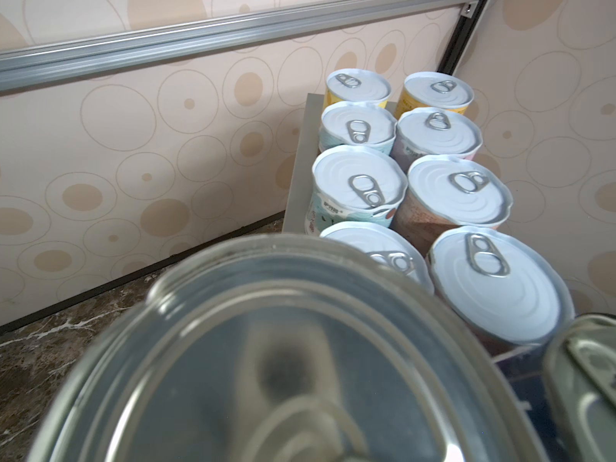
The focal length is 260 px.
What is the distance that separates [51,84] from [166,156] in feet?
0.591

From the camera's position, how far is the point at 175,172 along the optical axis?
502 millimetres

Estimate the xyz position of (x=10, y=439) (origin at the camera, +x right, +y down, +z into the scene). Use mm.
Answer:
(-492, 323, 378)

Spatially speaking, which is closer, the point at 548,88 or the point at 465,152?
the point at 465,152

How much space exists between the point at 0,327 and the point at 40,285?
13.0 centimetres

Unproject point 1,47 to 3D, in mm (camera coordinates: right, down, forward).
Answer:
(-356, -200, 264)

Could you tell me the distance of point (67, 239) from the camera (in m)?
0.458

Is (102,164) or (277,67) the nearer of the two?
(102,164)

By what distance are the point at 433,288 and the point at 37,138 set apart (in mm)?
524

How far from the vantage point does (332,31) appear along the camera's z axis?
1.616 feet

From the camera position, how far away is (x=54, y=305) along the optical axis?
523mm

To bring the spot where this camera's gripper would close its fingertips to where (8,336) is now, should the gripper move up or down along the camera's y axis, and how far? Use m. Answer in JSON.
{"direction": "down", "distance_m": 0.148}

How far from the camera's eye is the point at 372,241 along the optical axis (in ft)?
0.568

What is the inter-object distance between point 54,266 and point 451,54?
102.8 cm

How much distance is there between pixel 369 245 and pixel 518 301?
8.6cm

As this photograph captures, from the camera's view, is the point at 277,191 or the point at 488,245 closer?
the point at 488,245

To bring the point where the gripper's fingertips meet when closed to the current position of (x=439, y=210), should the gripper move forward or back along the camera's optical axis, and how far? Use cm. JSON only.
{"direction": "forward", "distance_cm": 10.3}

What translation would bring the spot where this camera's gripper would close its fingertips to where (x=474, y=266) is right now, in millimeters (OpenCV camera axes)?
(112, -31, 78)

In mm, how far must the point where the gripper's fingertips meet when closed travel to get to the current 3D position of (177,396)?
51

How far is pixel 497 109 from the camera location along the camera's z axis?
26.61 inches

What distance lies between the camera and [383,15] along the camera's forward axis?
50.2 cm

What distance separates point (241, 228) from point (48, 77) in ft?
1.548

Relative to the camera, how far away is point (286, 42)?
1.500 ft

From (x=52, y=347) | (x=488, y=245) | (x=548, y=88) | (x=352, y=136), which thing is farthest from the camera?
(x=548, y=88)

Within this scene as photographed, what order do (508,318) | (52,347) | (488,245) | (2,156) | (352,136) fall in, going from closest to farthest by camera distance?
1. (508,318)
2. (488,245)
3. (352,136)
4. (2,156)
5. (52,347)

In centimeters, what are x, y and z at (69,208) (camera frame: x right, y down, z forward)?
(-43.2, -3.8, 42.4)

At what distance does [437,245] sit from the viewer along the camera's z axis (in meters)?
0.180
